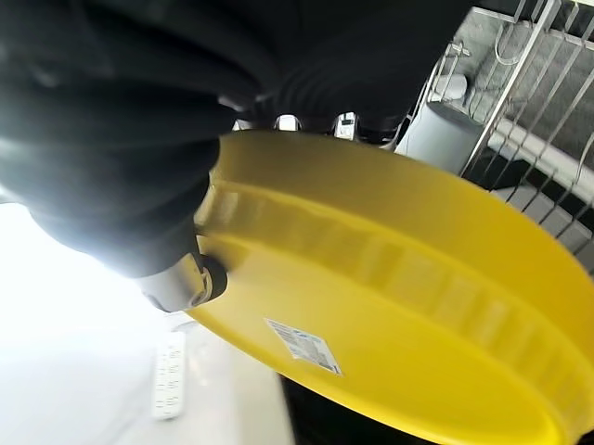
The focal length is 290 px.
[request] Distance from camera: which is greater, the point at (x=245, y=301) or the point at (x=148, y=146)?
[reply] the point at (x=245, y=301)
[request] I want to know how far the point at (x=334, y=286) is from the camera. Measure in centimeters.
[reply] around 8.2 centimeters
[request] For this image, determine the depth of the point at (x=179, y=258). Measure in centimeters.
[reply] around 7.6 centimeters
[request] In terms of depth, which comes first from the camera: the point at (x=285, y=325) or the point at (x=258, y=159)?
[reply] the point at (x=258, y=159)
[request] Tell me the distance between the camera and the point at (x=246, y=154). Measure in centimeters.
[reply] around 9.6 centimeters
